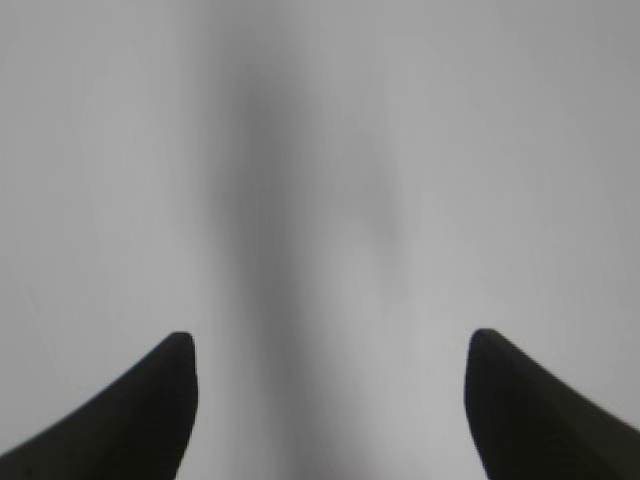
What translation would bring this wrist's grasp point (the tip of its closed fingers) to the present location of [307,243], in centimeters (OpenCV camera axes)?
(-1.2, -2.1, 23.7)

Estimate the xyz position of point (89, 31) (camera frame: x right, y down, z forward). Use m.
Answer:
(-0.174, -0.145, 0.375)

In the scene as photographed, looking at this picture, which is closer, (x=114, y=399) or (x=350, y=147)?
(x=114, y=399)

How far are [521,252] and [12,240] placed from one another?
0.378 meters

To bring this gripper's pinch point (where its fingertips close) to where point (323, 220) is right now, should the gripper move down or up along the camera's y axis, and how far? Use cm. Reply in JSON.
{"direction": "up", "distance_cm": 3.8}

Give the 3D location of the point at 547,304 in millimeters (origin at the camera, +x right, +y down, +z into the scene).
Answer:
(155, 55, 337)

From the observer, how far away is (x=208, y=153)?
0.365 metres

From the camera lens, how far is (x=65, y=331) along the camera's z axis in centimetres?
37.8

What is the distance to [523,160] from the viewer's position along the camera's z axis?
33.9 cm

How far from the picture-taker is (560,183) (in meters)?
0.336

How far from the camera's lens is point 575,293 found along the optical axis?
0.335m

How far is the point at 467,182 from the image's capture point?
343 mm

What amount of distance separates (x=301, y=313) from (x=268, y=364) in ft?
0.147

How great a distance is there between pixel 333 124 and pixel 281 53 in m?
0.064

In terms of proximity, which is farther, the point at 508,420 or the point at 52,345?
the point at 52,345

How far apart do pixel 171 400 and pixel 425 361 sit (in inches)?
10.73

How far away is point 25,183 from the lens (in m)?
0.382

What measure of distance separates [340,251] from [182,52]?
188mm

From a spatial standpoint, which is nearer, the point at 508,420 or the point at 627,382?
the point at 508,420

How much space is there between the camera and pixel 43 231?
1.247 feet

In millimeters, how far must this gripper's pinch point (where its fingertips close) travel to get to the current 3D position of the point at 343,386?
248

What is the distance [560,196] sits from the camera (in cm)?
33.6

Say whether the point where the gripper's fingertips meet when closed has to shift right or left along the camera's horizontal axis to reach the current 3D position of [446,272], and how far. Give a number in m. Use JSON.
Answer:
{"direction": "right", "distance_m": 0.086}

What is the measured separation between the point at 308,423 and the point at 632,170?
282 millimetres

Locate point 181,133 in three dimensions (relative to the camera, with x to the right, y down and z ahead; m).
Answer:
(-0.103, -0.067, 0.367)
